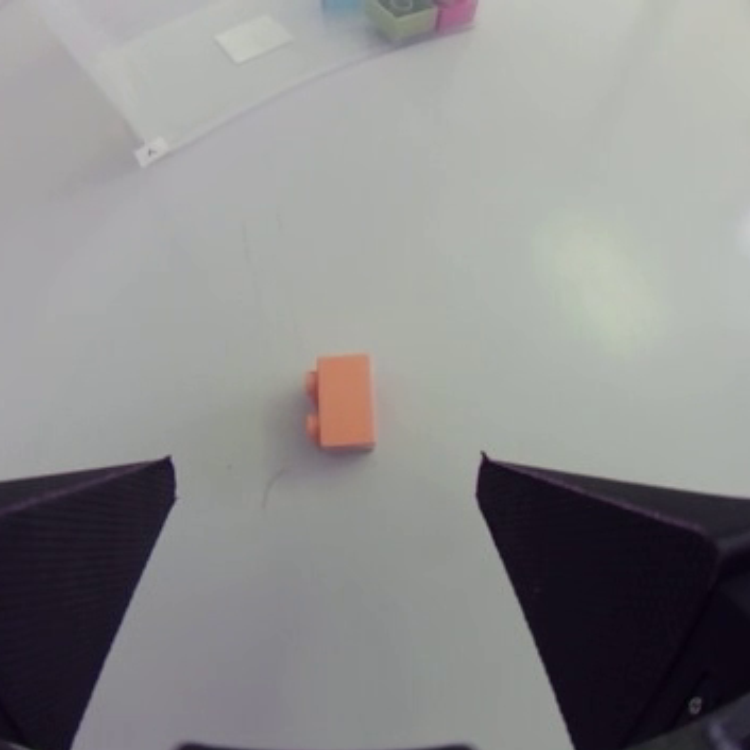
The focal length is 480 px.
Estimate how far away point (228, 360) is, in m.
0.204
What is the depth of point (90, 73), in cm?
27.4
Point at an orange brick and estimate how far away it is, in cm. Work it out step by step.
Pixel: (345, 402)
Edge pixels: (341, 355), (341, 449)
Apparent span = 449 - 355 = 94 px
Real span ~ 3.3 cm
Distance = focal length * real span / apparent span = 480 * 3.3 / 94 = 16.9 cm
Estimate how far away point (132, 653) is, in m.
0.170
